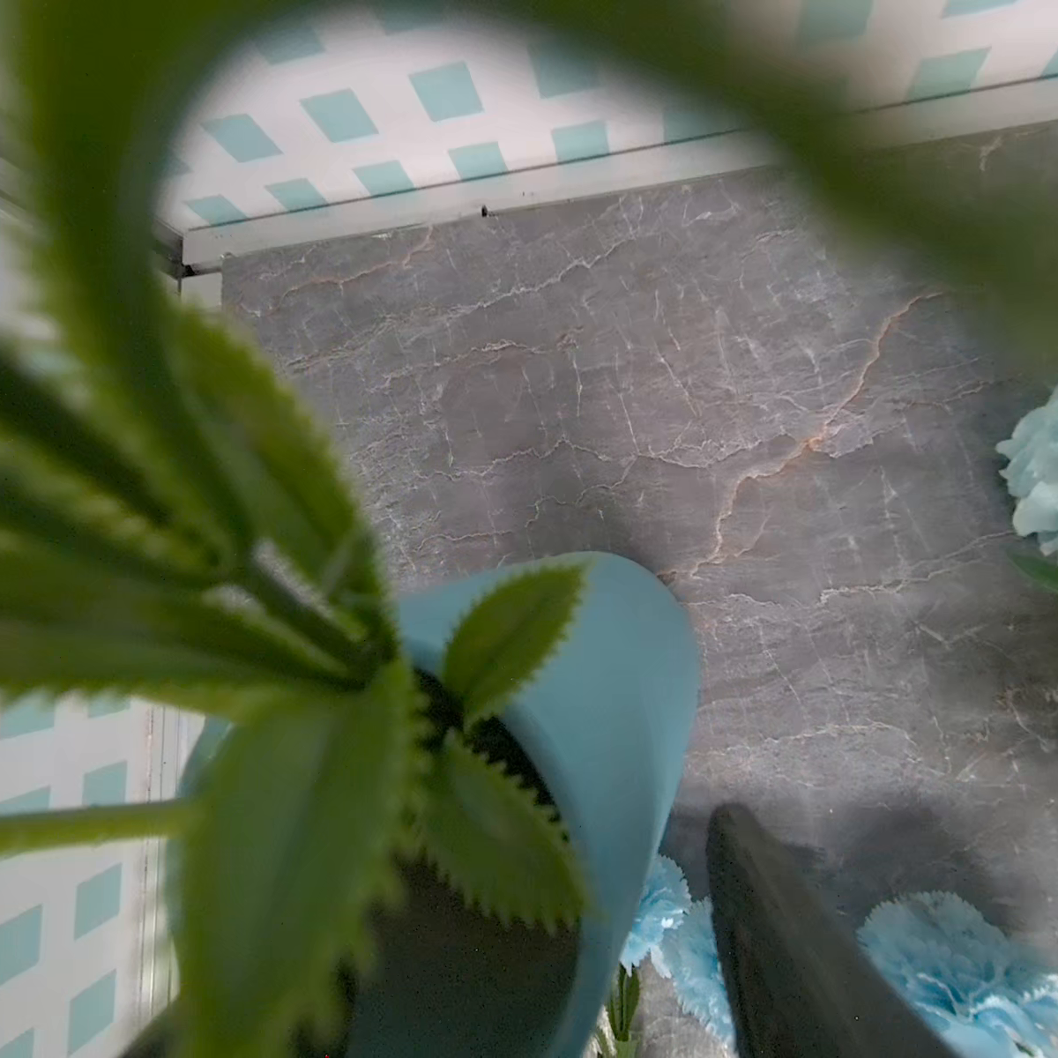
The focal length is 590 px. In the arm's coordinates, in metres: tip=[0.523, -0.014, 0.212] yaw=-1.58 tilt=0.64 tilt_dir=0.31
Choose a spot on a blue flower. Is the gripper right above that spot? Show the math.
Blue flower: at (664, 905)
Going straight down, the gripper lands at: (629, 678)
Gap right in the picture ≈ 0.015 m
Gap up in the picture ≈ -0.080 m
Picture right, in the arm's axes = (cos(yaw), sin(yaw)) = (cos(-1.58), sin(-1.58)) = (-0.009, -1.000)
Picture up, in the arm's axes = (-sin(yaw), cos(yaw)) = (1.000, -0.009)
Move = gap right × picture right + gap up × picture up = 0.015 × (-0.009, -1.000) + (-0.080) × (1.000, -0.009) = (-0.080, -0.014) m
Target = tip + move = (0.523, -0.014) + (-0.080, -0.014) = (0.443, -0.028) m
Length of the move = √((-0.080)² + (-0.014)²) = 0.081 m
Lined up (within 0.02 m)? 0.081 ≥ 0.02, so no
